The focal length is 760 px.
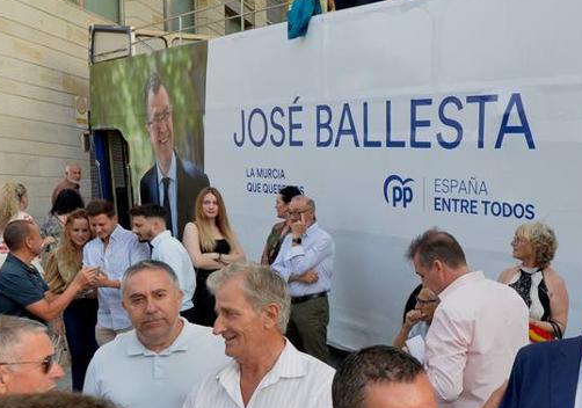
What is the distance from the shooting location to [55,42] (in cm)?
1461

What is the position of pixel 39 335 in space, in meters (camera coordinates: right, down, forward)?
(-0.81, 0.44, 2.64)

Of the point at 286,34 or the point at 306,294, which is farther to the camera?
the point at 286,34

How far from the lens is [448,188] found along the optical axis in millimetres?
6450

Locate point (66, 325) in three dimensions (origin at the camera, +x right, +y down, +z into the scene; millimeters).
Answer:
(-1930, 1082, 6983)

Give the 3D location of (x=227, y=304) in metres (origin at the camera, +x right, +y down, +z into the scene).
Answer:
(-0.22, 0.37, 2.85)

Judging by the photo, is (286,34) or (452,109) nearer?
(452,109)

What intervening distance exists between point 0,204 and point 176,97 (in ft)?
9.78

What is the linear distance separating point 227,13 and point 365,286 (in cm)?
1629

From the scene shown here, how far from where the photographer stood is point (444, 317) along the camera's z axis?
11.7ft

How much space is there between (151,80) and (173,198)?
1.74 metres

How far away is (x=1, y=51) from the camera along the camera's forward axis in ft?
43.9

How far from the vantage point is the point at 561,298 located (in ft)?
14.4

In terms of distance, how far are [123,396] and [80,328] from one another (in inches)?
147

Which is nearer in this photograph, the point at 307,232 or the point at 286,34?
the point at 307,232

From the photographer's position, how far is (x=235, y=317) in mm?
2827

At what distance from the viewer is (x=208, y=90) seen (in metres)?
9.68

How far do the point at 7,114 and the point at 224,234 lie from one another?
7.37m

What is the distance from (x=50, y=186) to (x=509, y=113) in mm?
10757

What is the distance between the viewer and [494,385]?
141 inches

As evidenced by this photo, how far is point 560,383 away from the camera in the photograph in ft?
7.68
